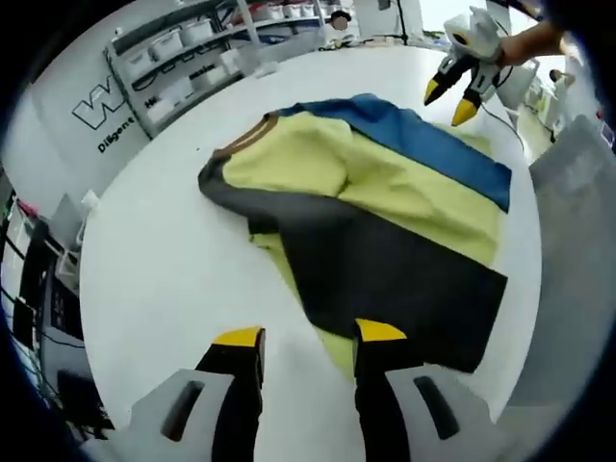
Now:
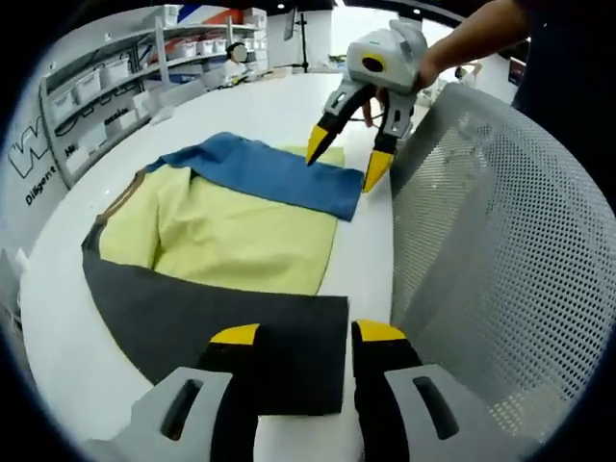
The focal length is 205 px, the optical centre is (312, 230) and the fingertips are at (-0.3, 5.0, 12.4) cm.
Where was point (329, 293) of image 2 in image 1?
[500, 271]
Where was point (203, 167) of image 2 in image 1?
[358, 123]
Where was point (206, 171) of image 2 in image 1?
[364, 127]
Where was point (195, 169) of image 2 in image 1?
[351, 123]
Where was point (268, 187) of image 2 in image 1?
[438, 161]
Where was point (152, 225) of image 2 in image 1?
[333, 160]
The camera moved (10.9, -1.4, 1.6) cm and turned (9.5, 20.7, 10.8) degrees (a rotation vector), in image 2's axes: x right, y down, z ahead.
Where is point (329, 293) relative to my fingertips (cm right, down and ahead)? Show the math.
Same point in image 1: (500, 271)
Lens distortion: too large to triangulate
Depth ≈ 15.4 cm
Right of the camera ≈ 1.3 cm
Down from the camera ≈ 4.9 cm
Offset = (right, down, depth) - fingertips = (1.3, 4.9, 15.4) - (-0.3, 5.0, 12.4) = (1.6, -0.1, 3.0) cm
Would the fingertips close on that exact spot? no
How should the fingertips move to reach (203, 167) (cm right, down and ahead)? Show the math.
Same point in image 1: (358, 123)
Lens distortion: too large to triangulate
Depth ≈ 27.2 cm
Right of the camera ≈ -16.7 cm
Down from the camera ≈ -9.6 cm
Offset = (right, down, depth) - fingertips = (-16.7, -9.6, 27.2) - (-0.3, 5.0, 12.4) = (-16.4, -14.6, 14.8) cm
Would the fingertips close on that exact spot? no
